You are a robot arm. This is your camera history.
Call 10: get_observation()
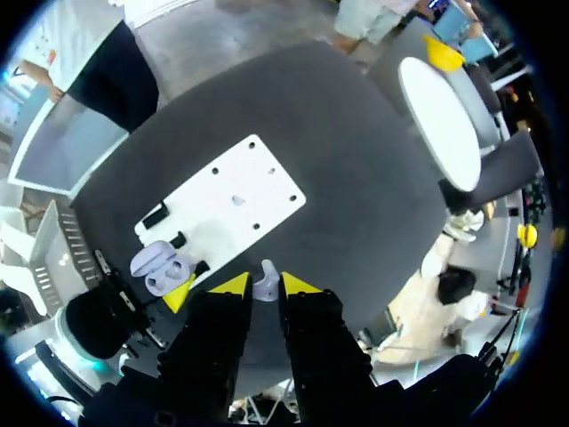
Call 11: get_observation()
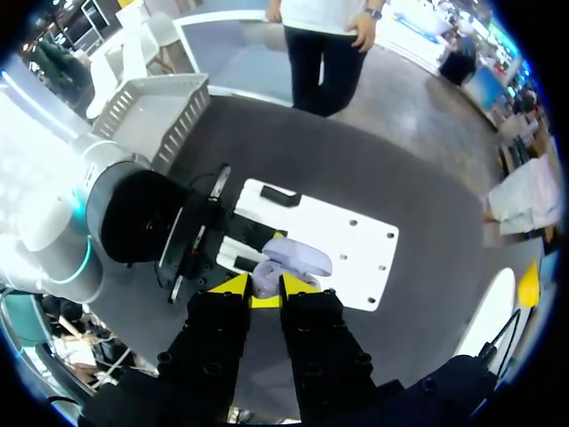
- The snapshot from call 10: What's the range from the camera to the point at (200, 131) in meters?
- 0.326 meters
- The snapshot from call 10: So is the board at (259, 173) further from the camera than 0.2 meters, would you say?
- yes
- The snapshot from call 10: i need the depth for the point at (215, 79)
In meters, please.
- 0.337 meters
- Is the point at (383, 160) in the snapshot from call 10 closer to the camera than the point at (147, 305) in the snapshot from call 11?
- no
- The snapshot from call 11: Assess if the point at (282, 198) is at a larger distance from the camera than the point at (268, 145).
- no
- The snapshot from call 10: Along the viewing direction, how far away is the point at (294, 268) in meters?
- 0.327 meters
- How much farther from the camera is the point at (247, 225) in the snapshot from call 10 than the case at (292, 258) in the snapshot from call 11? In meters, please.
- 0.206 meters
